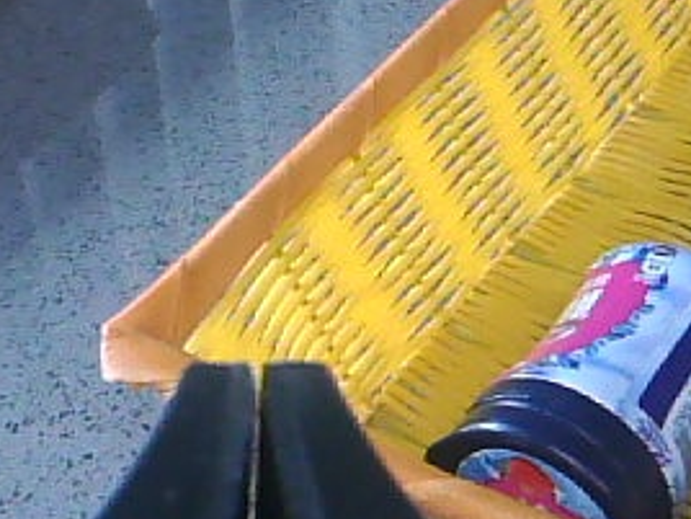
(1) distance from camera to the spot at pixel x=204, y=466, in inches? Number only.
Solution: 3.6
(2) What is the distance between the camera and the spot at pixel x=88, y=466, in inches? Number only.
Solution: 14.0
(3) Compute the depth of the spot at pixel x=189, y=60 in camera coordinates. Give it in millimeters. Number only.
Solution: 521
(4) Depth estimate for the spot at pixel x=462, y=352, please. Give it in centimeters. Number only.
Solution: 36.2
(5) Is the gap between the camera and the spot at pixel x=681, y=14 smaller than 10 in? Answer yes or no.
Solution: no
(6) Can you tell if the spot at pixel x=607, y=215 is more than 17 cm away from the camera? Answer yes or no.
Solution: yes
